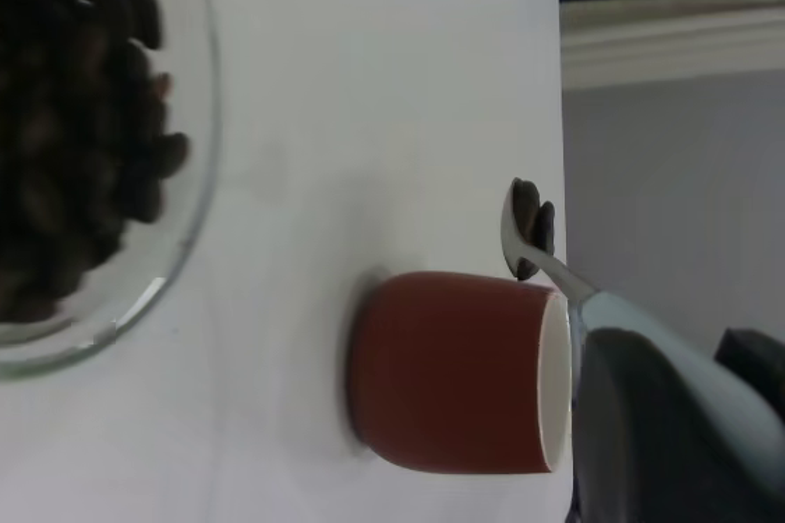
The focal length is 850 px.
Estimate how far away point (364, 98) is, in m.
0.421
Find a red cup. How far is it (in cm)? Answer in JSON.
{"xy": [458, 373], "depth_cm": 36.0}
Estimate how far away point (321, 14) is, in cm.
37.8
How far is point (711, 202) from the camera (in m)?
1.477
